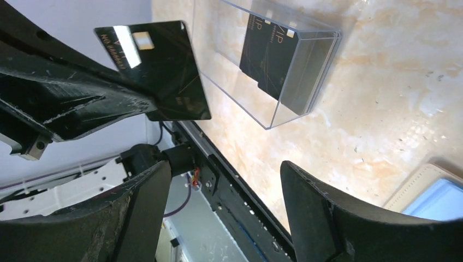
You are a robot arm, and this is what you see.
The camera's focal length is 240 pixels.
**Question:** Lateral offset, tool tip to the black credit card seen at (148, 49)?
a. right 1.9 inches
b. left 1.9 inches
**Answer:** b. left 1.9 inches

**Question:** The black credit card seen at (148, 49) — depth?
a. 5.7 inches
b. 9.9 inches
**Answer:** a. 5.7 inches

